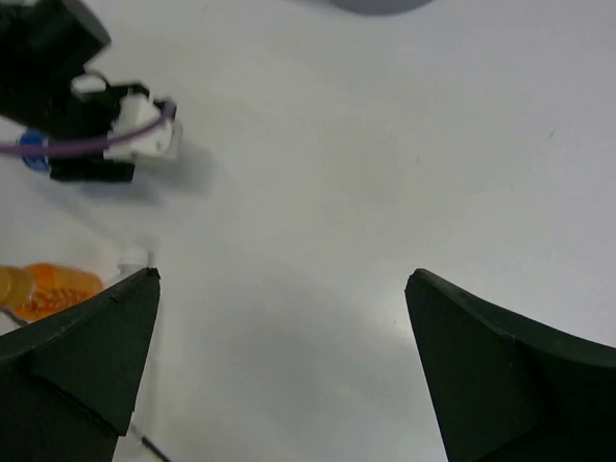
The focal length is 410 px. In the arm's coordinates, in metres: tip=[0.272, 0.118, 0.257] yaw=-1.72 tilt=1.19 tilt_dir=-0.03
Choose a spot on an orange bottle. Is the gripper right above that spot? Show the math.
Orange bottle: at (48, 287)
Spot straight below the gripper: (363, 323)
Gap right in the picture ≈ -0.308 m
Gap up in the picture ≈ 0.038 m
Picture right, in the arm's axes = (cos(yaw), sin(yaw)) = (cos(-1.72), sin(-1.72)) = (-0.149, -0.989)
Picture up, in the arm's axes = (-sin(yaw), cos(yaw)) = (0.989, -0.149)
Move = gap right × picture right + gap up × picture up = -0.308 × (-0.149, -0.989) + 0.038 × (0.989, -0.149) = (0.083, 0.299) m
New position = tip + move = (0.272, 0.118) + (0.083, 0.299) = (0.355, 0.417) m
Distance to move = √(0.083² + 0.299²) = 0.310 m
Lined up (within 0.02 m)? 0.310 ≥ 0.02, so no
